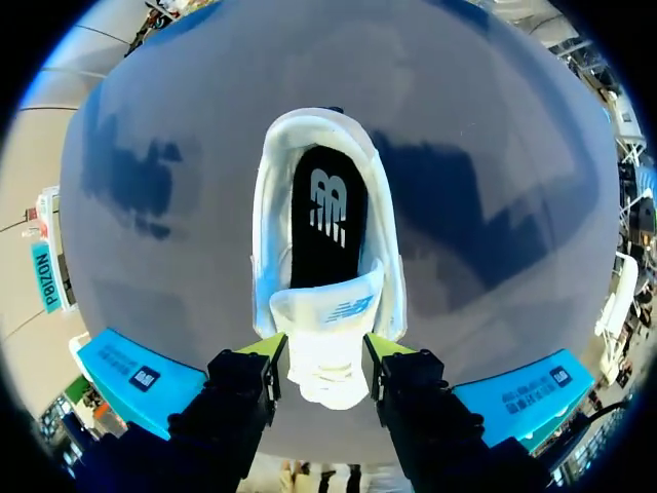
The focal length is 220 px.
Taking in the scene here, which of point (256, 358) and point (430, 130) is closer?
point (256, 358)

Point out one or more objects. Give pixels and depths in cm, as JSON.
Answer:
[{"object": "black insole", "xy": [326, 211], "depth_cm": 16.5}]

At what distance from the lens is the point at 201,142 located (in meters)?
0.197

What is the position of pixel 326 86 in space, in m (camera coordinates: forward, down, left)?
(0.173, -0.166, 0.000)

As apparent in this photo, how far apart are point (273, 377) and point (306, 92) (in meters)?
0.236

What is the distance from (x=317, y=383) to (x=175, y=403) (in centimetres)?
24.7

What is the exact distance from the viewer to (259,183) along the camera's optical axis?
0.119 metres

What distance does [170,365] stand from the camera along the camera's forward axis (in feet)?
0.918

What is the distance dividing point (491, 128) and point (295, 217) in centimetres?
24.0

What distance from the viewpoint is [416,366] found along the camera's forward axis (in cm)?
7.5

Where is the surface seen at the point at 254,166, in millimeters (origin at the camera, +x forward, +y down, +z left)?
(201, -86, 74)

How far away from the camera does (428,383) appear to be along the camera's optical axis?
0.212 feet

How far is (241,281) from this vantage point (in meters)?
0.233

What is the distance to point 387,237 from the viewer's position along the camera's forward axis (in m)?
0.121

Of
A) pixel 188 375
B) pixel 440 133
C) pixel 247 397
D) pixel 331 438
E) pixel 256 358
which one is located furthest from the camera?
pixel 331 438

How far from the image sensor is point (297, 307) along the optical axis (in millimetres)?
107

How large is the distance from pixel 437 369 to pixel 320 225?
5.12 inches

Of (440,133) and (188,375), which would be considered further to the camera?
(188,375)
